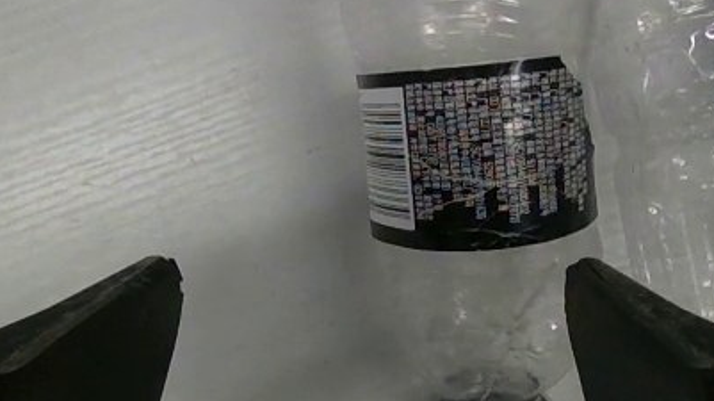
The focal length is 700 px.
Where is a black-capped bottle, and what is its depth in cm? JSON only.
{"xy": [476, 141], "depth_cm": 15.2}
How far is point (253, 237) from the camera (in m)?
0.198
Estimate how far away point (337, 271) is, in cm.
20.1
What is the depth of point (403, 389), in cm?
20.5
